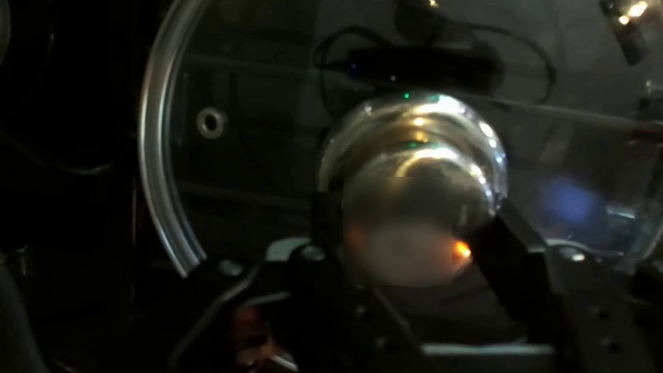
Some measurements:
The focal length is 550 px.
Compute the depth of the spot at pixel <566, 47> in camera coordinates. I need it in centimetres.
18.2 centimetres
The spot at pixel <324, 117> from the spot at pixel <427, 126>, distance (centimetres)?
4.9 centimetres
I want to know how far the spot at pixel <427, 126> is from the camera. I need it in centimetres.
16.0 centimetres
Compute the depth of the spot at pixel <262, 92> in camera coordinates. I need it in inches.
7.6 inches
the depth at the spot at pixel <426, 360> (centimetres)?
8.5 centimetres
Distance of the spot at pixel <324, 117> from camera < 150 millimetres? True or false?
false
